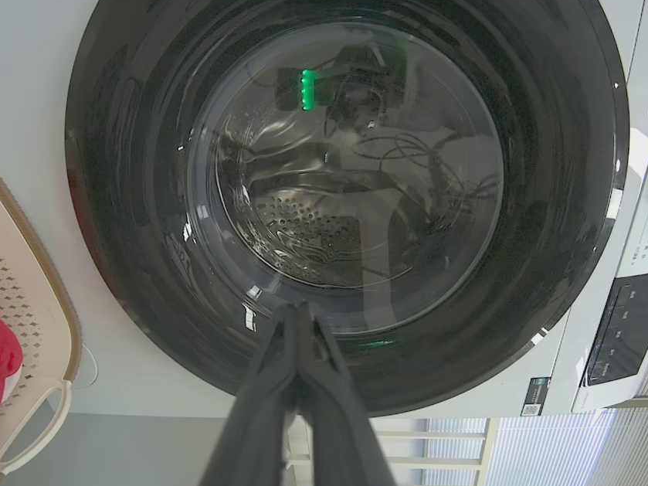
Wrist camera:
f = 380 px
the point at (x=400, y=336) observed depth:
37.5 centimeters
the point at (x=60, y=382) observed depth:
38.3 centimeters
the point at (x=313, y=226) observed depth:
38.6 centimeters
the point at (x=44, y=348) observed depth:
38.9 centimeters
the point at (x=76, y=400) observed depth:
47.4 centimeters
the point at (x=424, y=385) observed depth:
37.8 centimeters
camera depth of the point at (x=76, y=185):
30.7 centimeters
